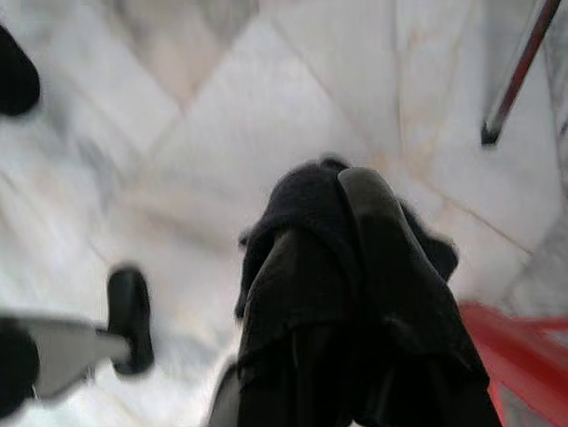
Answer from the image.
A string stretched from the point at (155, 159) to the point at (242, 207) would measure 18.1 cm.
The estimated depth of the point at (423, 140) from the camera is 62.8 cm.
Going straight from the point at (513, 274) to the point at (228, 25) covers 64.4 cm.
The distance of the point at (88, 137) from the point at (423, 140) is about 59.3 cm.
